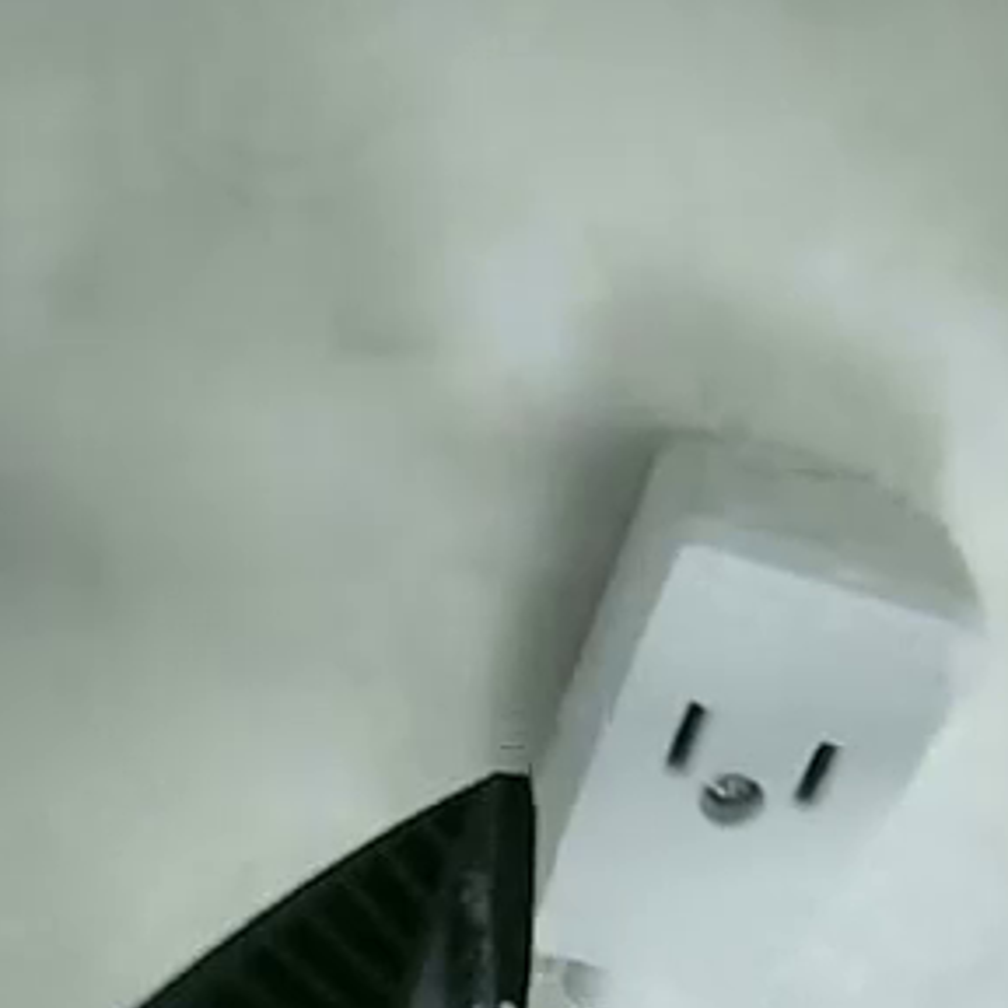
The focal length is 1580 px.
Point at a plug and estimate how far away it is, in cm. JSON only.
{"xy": [778, 645], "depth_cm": 14.9}
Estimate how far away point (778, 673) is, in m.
0.150
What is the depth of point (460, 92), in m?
0.147
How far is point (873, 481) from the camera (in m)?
0.162
